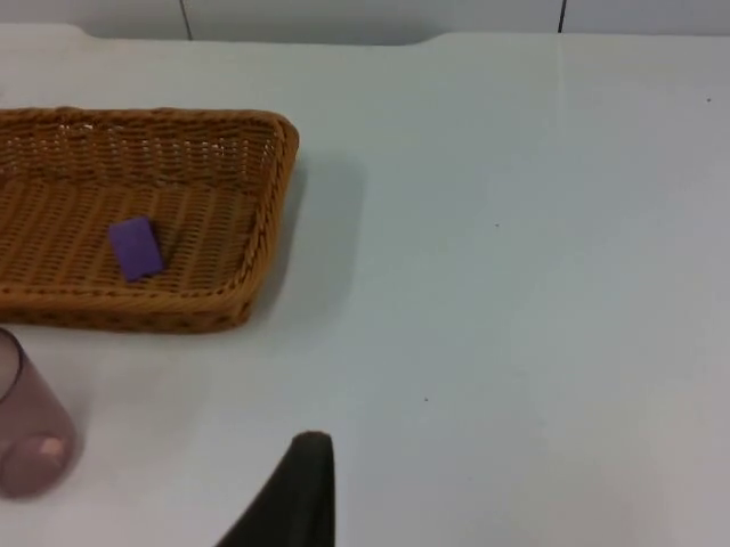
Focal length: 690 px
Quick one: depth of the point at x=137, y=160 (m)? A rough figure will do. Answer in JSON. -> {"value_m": 0.58}
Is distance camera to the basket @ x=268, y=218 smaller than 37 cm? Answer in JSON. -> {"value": false}
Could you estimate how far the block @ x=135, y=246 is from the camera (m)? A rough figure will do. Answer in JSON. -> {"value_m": 0.50}
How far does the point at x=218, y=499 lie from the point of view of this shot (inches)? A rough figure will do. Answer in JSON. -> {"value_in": 16}
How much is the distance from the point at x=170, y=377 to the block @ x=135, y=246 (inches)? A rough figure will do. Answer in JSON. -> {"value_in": 4}
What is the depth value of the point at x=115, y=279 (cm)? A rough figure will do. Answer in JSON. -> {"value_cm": 52}
